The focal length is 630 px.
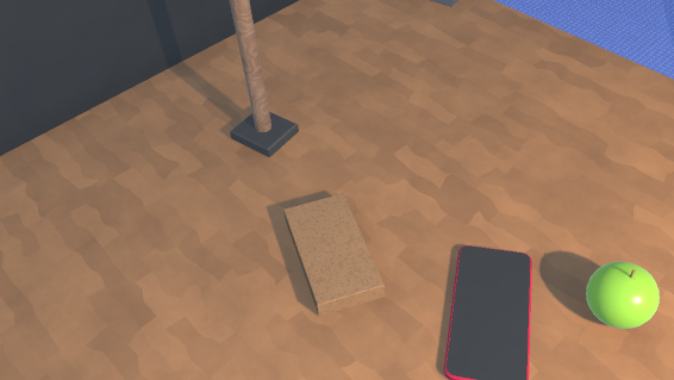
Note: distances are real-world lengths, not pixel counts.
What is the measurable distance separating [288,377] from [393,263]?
6.27 inches

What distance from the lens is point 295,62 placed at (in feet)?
2.942

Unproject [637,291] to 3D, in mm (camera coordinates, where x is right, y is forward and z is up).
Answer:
(259, 543, -88)

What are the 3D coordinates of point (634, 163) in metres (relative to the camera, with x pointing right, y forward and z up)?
(0.337, 0.722, 0.029)

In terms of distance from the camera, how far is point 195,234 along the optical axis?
2.259 ft

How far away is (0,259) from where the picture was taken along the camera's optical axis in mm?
681

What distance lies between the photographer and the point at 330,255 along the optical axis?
0.632 metres

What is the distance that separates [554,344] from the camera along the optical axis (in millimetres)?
571

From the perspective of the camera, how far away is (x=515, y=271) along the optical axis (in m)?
0.620

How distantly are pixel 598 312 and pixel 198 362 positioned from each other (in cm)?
36.6

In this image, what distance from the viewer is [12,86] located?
763 millimetres

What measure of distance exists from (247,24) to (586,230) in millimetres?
414

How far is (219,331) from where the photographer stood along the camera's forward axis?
0.602 meters

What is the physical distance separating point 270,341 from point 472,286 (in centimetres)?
20.0

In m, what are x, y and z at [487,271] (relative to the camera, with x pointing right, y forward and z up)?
(0.148, 0.622, -0.080)

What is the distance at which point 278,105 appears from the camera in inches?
32.80
